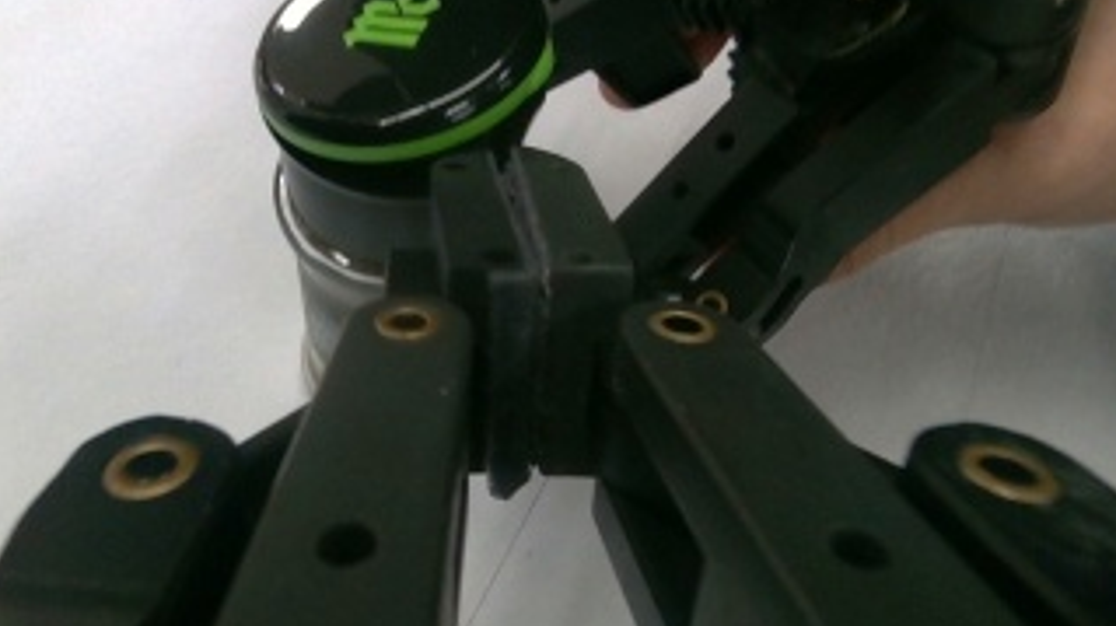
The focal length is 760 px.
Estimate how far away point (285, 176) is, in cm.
11.9
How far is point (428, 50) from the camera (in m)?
0.105
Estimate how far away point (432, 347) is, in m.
0.070
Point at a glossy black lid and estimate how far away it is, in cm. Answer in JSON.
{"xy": [407, 54], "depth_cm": 10.5}
